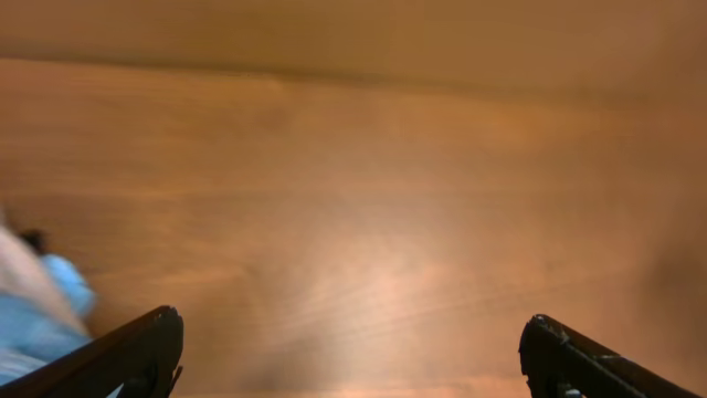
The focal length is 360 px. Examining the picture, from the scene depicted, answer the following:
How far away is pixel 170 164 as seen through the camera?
414 mm

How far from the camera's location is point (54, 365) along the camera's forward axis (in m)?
0.062

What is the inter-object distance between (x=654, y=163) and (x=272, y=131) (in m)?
0.550

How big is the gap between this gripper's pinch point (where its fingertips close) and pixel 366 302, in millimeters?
308

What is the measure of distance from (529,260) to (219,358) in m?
0.369

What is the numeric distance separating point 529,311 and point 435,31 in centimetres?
34.5

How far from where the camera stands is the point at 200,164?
420 mm

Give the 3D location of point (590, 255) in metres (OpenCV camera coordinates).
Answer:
(0.301, 0.071, 0.454)

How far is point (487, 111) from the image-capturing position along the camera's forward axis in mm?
508

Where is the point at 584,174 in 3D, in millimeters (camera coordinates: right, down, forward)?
(321, -36, 497)

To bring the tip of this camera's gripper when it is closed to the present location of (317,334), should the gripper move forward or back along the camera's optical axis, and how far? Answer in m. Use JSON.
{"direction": "forward", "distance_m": 0.279}

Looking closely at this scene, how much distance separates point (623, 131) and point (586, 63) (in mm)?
138

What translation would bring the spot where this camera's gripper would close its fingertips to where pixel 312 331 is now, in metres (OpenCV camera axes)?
(-0.044, 0.103, 0.279)

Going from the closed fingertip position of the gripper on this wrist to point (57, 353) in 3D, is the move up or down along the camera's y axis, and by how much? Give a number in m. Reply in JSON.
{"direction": "down", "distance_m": 0.064}

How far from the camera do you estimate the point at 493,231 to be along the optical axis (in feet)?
1.462

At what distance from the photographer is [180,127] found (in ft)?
1.415

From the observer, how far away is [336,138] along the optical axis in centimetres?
45.7

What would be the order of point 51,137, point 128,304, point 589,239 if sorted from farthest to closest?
point 589,239
point 51,137
point 128,304

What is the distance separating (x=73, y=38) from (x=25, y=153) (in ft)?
0.474

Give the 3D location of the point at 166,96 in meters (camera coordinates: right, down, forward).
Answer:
(-0.234, -0.128, 0.443)

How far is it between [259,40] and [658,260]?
583 mm

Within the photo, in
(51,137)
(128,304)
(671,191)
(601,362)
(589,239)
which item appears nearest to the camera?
(601,362)

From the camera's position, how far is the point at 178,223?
392 mm

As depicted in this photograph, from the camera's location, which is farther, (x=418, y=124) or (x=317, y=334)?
(x=418, y=124)

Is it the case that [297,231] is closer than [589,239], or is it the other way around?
[297,231]

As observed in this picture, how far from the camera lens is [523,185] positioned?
475 millimetres

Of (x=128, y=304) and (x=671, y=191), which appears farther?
(x=671, y=191)
